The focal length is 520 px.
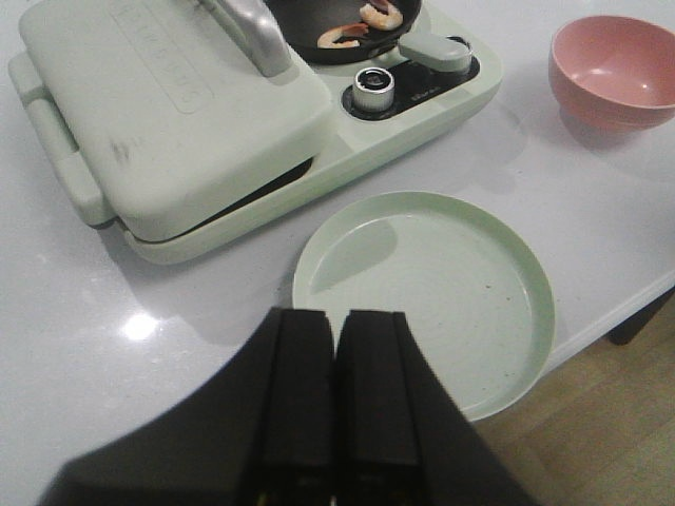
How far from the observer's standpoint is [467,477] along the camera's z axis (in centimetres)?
6.7

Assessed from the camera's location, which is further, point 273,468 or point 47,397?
point 47,397

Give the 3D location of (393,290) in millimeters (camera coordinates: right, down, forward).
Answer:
(41, 45, 385)

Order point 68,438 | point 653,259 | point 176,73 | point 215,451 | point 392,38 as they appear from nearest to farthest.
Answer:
point 215,451
point 68,438
point 176,73
point 653,259
point 392,38

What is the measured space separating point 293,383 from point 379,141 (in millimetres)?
332

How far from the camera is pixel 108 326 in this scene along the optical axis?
37.3 centimetres

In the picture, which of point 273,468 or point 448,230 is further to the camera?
point 448,230

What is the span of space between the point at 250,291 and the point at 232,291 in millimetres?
13

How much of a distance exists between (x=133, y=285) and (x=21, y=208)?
132 millimetres

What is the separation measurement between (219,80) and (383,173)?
167mm

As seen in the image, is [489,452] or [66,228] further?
[66,228]

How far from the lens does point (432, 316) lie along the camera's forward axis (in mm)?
373

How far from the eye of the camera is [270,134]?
340 millimetres

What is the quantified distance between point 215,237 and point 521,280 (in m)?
0.227

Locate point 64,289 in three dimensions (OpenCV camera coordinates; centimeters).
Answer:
(-20.5, 4.5, 39.1)

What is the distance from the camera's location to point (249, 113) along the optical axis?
0.346m

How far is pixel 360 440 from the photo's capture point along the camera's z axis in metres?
0.073

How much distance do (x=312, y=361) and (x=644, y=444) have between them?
3.957 ft

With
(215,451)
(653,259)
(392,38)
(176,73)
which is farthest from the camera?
(392,38)

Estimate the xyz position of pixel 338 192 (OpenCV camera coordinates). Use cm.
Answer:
(0.0, -3.2, 44.6)

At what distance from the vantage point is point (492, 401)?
33.6 centimetres

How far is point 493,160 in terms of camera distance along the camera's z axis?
47.3 cm

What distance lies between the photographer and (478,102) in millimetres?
446
